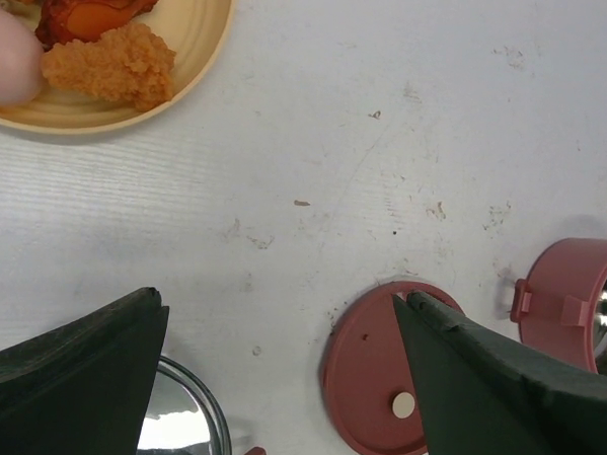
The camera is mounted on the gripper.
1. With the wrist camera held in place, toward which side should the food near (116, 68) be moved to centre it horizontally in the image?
right
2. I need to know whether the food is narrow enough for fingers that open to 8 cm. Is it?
yes
